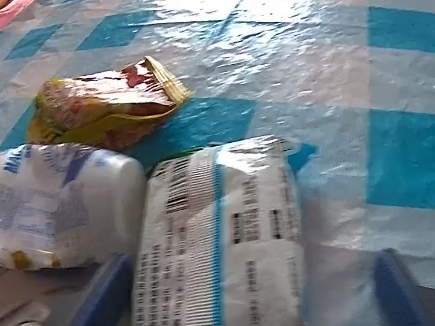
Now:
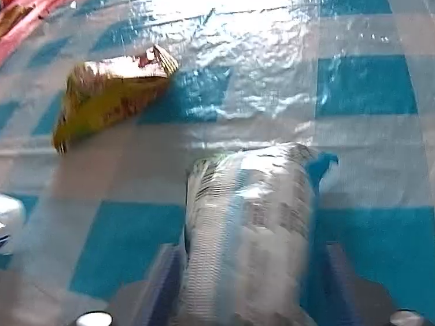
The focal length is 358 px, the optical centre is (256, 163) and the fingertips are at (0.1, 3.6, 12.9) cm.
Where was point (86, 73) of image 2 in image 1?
[59, 93]
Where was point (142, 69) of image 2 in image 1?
[133, 90]
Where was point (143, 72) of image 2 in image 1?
[136, 96]
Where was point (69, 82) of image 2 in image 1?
[38, 102]
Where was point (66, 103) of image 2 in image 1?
[33, 130]
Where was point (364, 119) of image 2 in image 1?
[430, 216]
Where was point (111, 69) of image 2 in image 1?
[92, 89]
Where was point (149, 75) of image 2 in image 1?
[144, 101]
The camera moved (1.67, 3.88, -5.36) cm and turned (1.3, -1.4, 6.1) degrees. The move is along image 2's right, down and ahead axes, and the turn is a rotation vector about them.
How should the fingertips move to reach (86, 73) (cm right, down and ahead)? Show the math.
In image 1: (59, 93)
Lens distortion: too large to triangulate
Estimated depth ~ 21.4 cm
Right of the camera ~ -11.4 cm
Down from the camera ~ -6.0 cm
Offset = (right, down, depth) - fingertips = (-11.4, -6.0, 21.4) - (0.1, 3.6, 12.9) = (-11.5, -9.6, 8.5) cm
Would closing now pinch that exact spot? no
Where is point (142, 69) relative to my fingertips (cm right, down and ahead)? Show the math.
In image 1: (133, 90)
Lens distortion: too large to triangulate
Estimated depth ~ 21.9 cm
Right of the camera ~ -7.5 cm
Down from the camera ~ -6.1 cm
Offset = (right, down, depth) - fingertips = (-7.5, -6.1, 21.9) - (0.1, 3.6, 12.9) = (-7.6, -9.7, 9.0) cm
Would closing now pinch that exact spot? no
